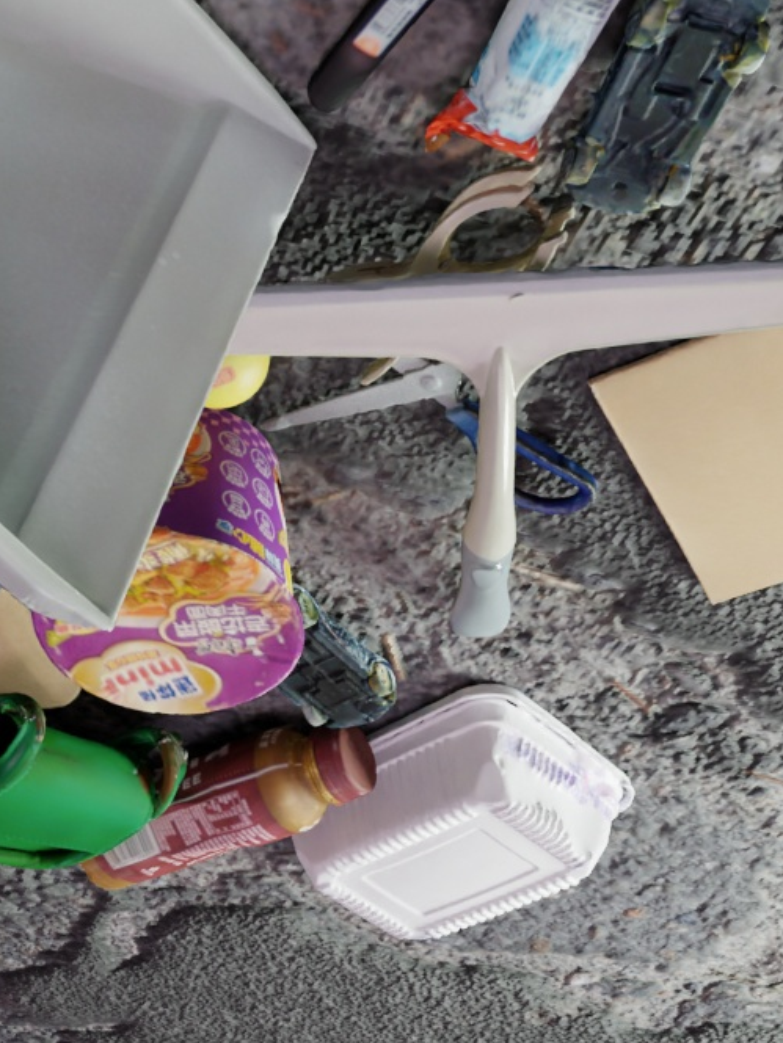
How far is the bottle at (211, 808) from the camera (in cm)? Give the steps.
Edges: (81, 865), (376, 771)
True span: about 16.8 cm
Apparent span = sqrt((376 - 81)^2 + (865 - 771)^2) = 310 px
Focal length: about 1440 px
Depth = focal length * true span / apparent span = 1440 * 16.8 / 310 = 78.0 cm
